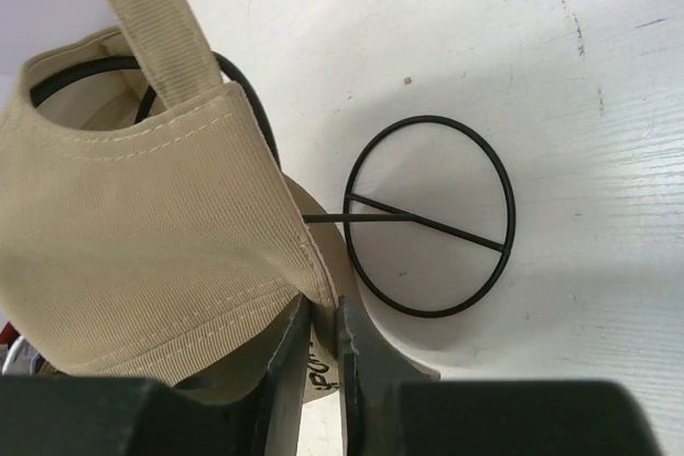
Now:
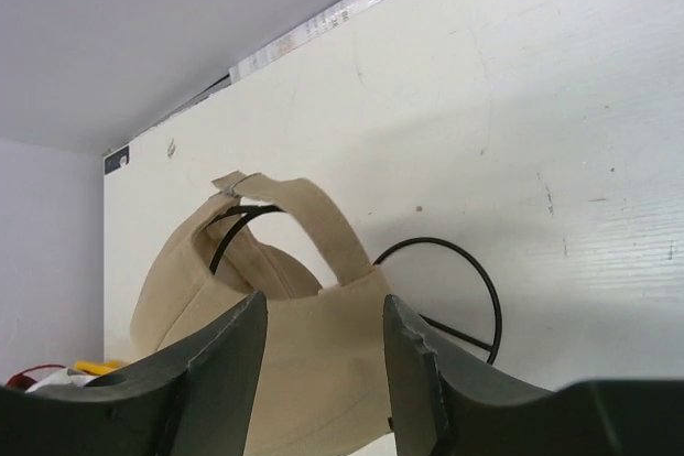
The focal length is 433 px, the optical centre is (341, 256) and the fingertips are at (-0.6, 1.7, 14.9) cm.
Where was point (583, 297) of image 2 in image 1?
[625, 167]
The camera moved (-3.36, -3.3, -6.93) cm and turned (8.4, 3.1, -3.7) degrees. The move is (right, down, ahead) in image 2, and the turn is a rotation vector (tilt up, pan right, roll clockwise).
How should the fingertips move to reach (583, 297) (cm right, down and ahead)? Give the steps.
In image 1: (625, 167)
Lens distortion: small
With the camera's turn undone = (625, 167) rotated by (-8.4, -3.1, 3.7) degrees = (591, 250)
Shift in y = 250 - 297 = -47 px
Pixels from centre = 250 - 256 = -6 px
Depth = (focal length * move down - pixels from centre * move ahead) / shift = (433 * (-3.3) - (-6) * (-6.93)) / (-47) = (-1428.9 - 41.58) / (-47) = -1470.48 / (-47) = 31.3 cm
Right of the camera = (x - centre x) * depth / focal length = (583 - 341) * 31.3 / 433 = 17.5 cm
Down from the camera = (y - centre y) * depth / focal length = (297 - 256) * 31.3 / 433 = 3.0 cm
Offset = (right, down, depth) - fingertips = (17.5, 3.0, 31.3) - (-0.6, 1.7, 14.9) = (18.1, 1.3, 16.4) cm
If I closed now, would that point be between the fingertips? no
